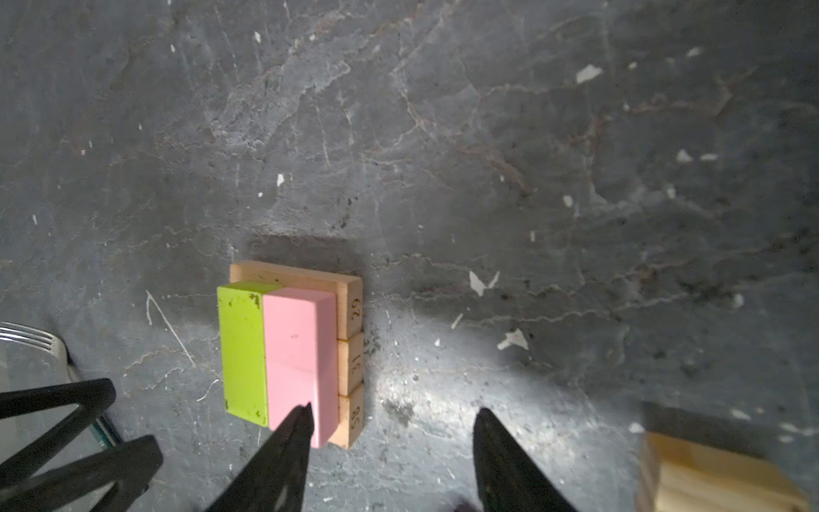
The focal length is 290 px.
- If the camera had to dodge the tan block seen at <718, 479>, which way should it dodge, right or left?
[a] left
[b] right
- a
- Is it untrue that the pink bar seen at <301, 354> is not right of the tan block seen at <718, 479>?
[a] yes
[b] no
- b
